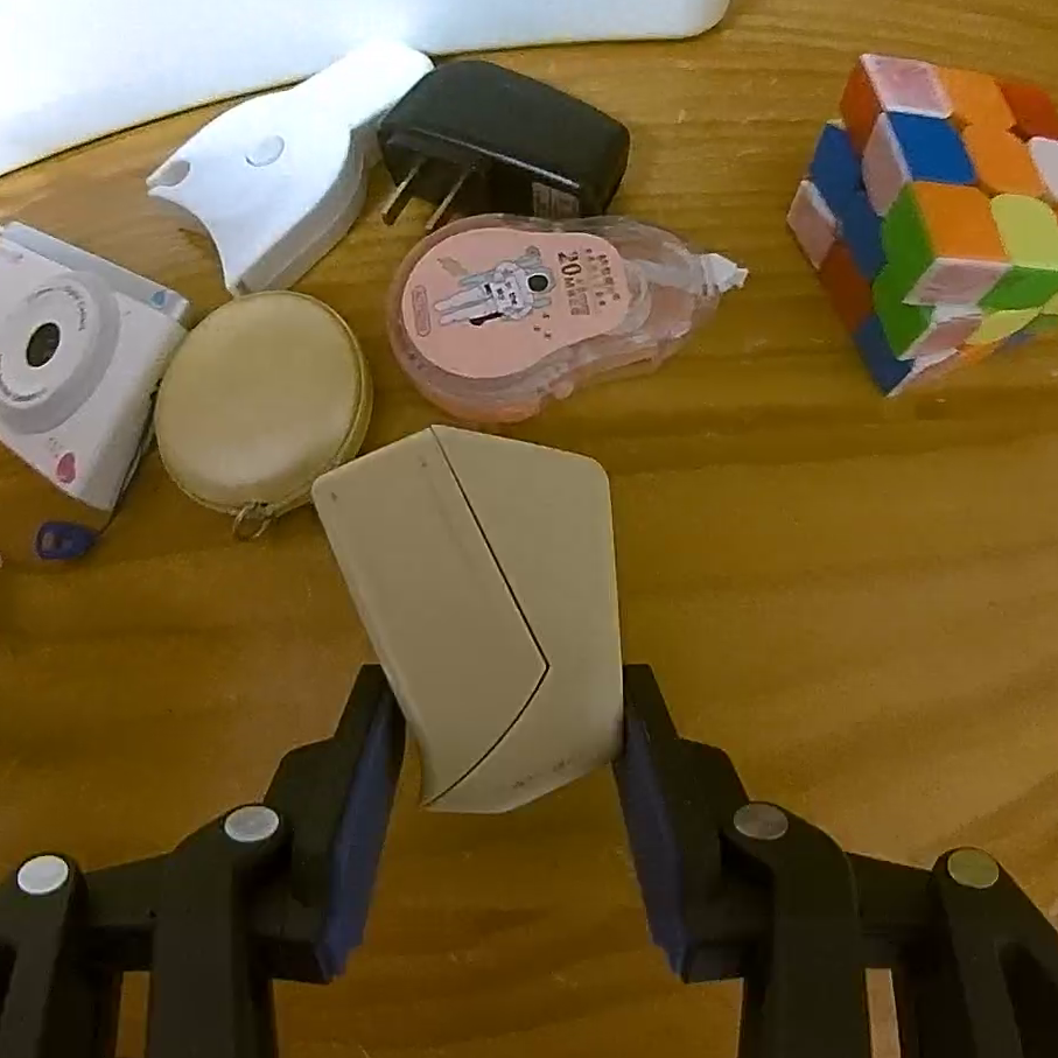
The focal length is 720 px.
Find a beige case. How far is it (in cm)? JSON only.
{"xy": [487, 598], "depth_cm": 10.6}
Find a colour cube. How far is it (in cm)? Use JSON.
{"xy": [953, 237], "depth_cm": 10.7}
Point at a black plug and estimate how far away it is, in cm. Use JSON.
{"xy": [498, 155], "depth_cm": 15.3}
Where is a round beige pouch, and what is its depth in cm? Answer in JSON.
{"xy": [261, 400], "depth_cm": 15.3}
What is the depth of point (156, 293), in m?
0.16
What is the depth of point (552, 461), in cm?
11.3
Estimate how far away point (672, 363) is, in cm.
16.3
